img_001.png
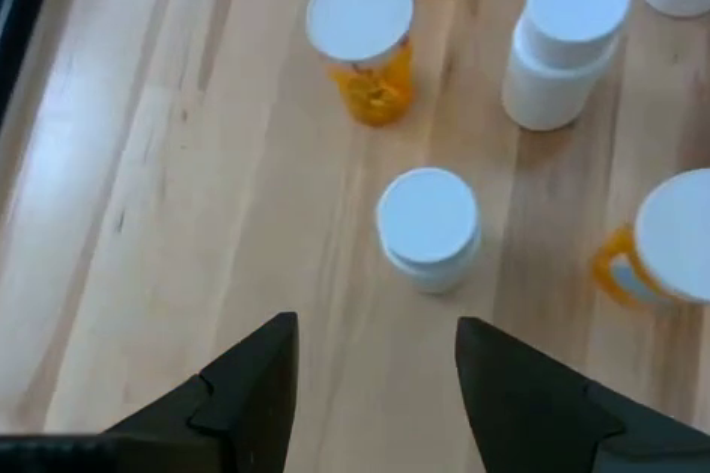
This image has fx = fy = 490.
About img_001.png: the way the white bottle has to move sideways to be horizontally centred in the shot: left.
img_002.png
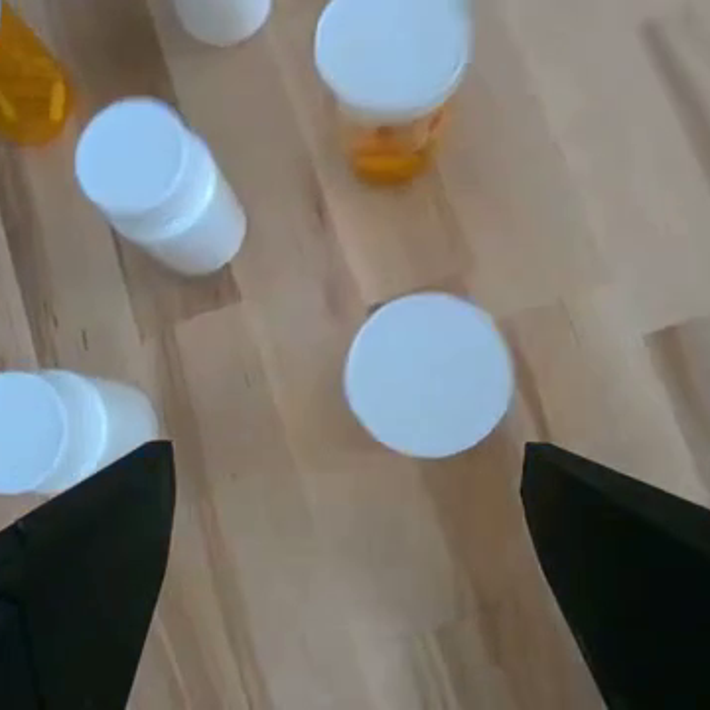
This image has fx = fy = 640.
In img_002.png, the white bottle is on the left.
